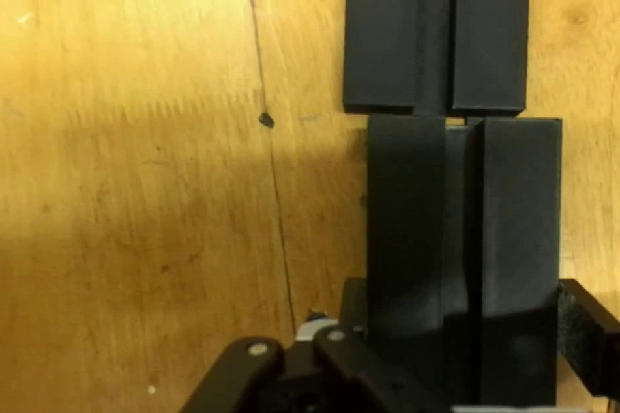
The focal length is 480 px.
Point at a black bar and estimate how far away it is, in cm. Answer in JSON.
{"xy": [491, 20], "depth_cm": 16.5}
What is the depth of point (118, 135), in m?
0.175
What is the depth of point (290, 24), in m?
0.178
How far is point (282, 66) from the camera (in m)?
0.177
